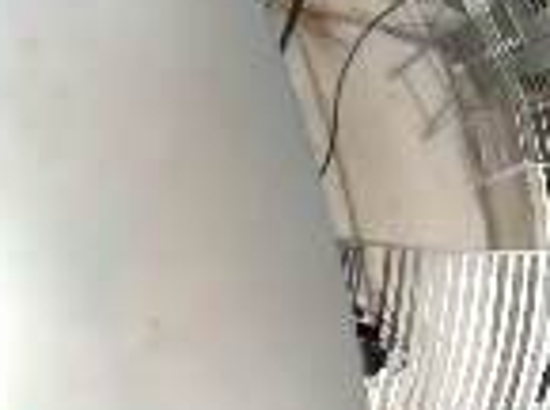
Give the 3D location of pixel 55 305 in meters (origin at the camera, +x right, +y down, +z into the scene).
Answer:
(-0.165, 0.074, 0.168)

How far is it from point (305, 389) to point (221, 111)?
0.944ft

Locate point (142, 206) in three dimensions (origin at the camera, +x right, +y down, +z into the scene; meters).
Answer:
(-0.105, 0.000, 0.212)

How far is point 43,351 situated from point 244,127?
0.852 feet

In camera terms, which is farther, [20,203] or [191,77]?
[191,77]

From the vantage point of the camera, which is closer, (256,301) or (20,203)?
(20,203)

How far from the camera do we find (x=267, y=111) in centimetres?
27.5

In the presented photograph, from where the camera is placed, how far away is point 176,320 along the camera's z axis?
213mm

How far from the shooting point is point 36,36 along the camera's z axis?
0.177m

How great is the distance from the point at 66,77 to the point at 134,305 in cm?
20.0

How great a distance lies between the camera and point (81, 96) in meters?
0.195

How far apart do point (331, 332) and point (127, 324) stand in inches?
7.98

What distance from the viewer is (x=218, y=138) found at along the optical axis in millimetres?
249

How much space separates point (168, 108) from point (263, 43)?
0.425 ft

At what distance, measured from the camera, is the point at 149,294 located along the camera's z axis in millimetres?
206

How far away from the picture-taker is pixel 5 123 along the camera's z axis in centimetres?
16.2

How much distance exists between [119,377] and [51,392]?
6.1 cm

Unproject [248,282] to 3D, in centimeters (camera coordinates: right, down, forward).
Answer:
(-2.3, 6.9, 24.7)

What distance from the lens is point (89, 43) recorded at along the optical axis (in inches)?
7.91

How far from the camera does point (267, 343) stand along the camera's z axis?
24.9 cm
